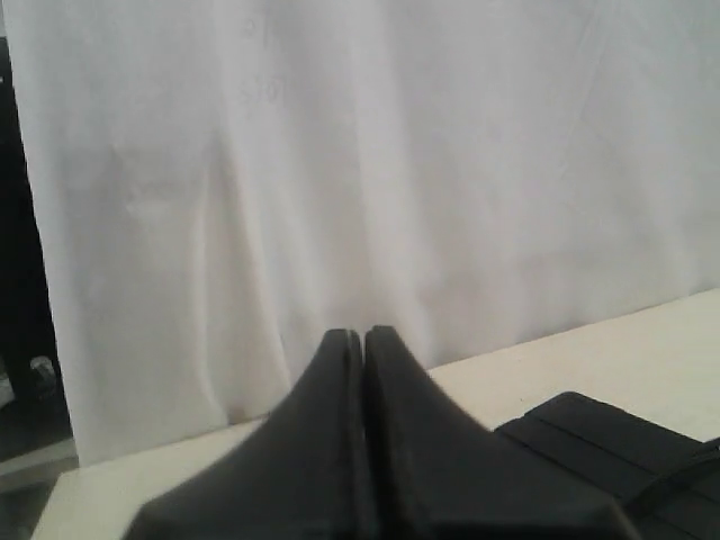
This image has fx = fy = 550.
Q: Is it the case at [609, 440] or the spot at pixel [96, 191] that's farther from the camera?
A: spot at pixel [96, 191]
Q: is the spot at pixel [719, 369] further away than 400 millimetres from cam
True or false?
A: True.
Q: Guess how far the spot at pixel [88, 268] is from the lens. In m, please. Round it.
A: 0.63
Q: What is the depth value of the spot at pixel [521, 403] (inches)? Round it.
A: 25
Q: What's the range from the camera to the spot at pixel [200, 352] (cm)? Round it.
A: 68
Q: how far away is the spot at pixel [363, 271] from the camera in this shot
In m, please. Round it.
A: 0.71
